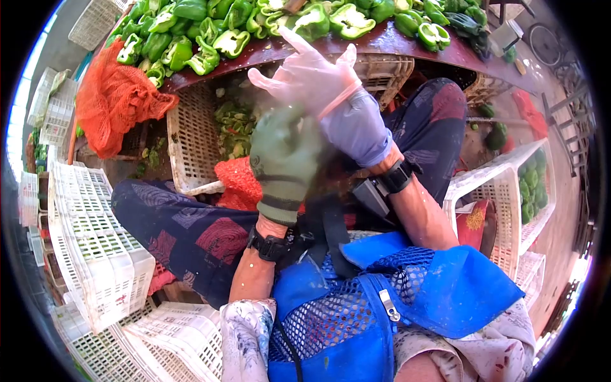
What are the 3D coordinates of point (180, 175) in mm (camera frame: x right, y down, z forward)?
(-320, -9, 437)

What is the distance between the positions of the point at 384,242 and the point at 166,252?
0.354m

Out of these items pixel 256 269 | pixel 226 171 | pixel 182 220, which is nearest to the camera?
pixel 256 269

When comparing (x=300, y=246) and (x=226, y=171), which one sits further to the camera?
(x=226, y=171)

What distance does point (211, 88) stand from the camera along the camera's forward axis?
2.275 feet

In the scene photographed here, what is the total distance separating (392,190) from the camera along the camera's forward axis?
258 mm

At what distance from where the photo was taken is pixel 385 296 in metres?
0.142

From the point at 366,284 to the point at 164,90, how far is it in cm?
56.0

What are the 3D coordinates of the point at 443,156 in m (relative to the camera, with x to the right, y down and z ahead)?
(0.237, -0.039, 0.271)

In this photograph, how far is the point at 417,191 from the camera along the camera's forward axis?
24.4cm

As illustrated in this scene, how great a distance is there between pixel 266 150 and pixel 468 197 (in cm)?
81.1

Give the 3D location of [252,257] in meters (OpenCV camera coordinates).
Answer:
(-0.068, 0.104, 0.239)

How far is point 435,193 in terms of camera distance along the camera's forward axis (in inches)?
11.35

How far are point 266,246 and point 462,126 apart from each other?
0.385 m

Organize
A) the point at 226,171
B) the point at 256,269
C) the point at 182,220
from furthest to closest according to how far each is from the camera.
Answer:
the point at 226,171, the point at 182,220, the point at 256,269

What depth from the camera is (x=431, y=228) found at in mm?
241

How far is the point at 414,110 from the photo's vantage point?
0.309 m

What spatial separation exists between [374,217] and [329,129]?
5.84 inches

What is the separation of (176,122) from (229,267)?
16.77 inches

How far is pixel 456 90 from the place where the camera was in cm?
25.0

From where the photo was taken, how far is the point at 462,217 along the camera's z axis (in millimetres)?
458

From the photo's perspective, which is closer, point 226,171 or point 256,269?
point 256,269
